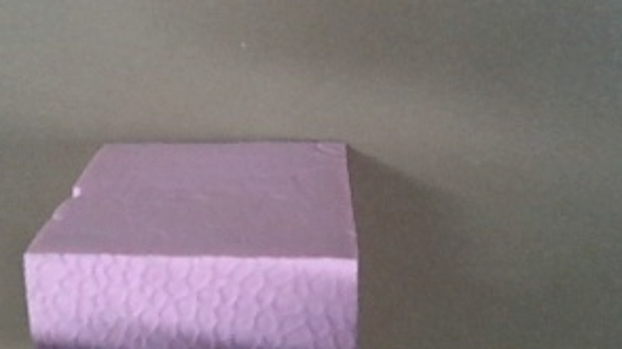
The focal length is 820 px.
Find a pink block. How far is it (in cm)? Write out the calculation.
Location: (193, 267)
Endpoints: (34, 339), (354, 339)
Span in pixels = 354 - 34 = 320 px
Actual span ≈ 5.8 cm
Distance from the camera = focal length * actual span / span in pixels = 820 * 5.8 / 320 = 14.9 cm
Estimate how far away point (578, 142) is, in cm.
19.6
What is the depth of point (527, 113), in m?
0.195
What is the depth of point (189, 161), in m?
0.190
